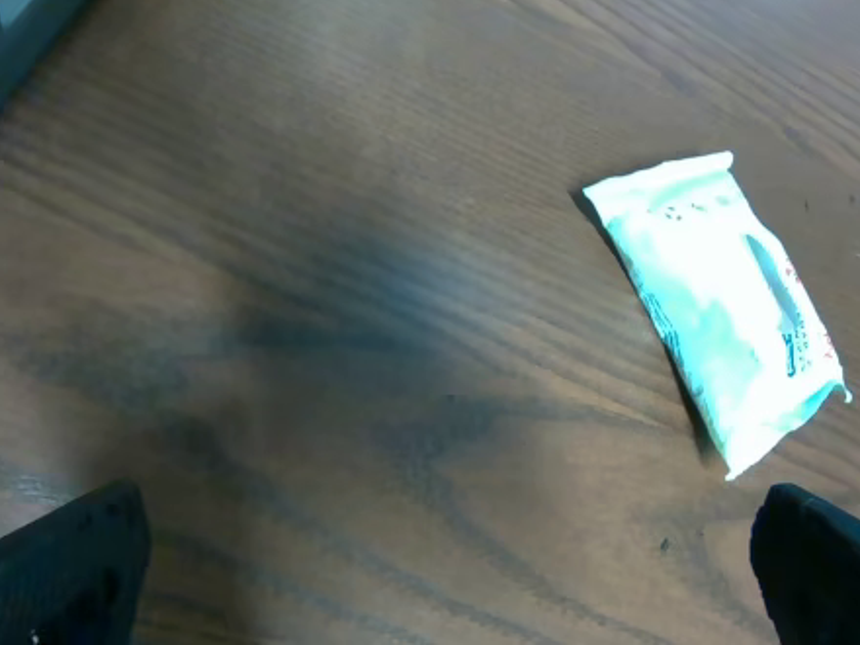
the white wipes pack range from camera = 24.5 cm
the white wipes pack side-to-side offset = Right 10.6 cm
